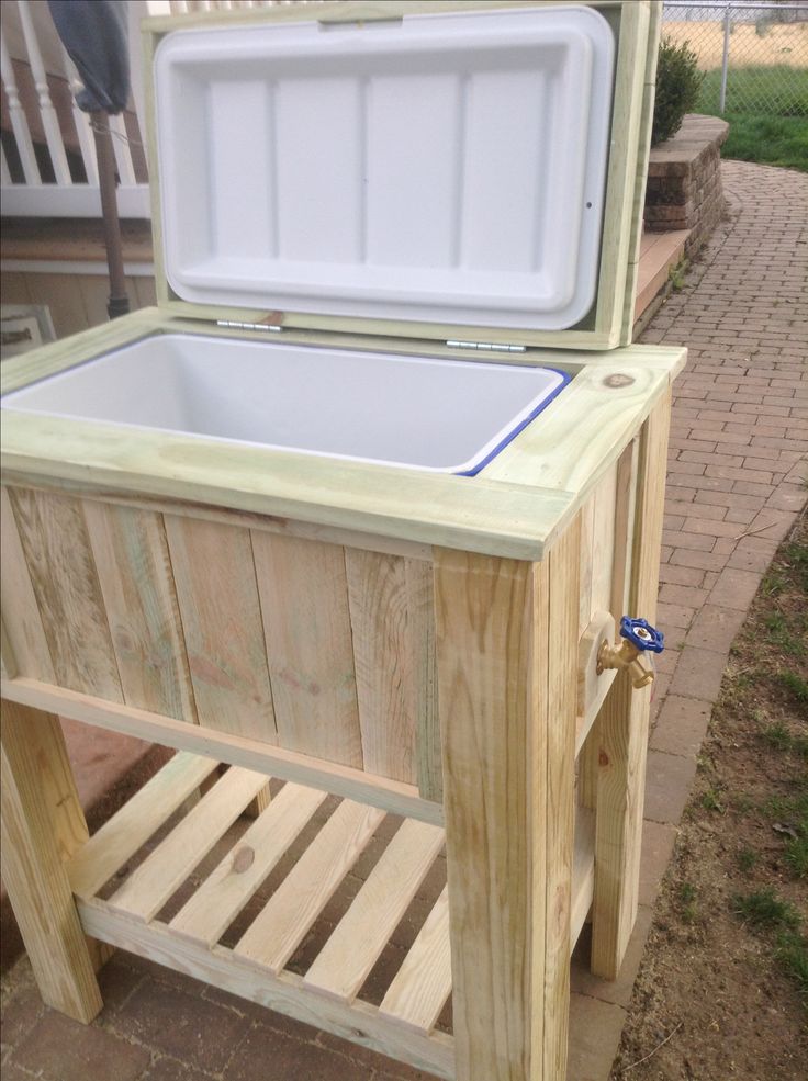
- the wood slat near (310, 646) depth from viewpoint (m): 1.5
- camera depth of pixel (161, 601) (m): 1.6
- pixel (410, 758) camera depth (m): 1.6
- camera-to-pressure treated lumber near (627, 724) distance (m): 1.9
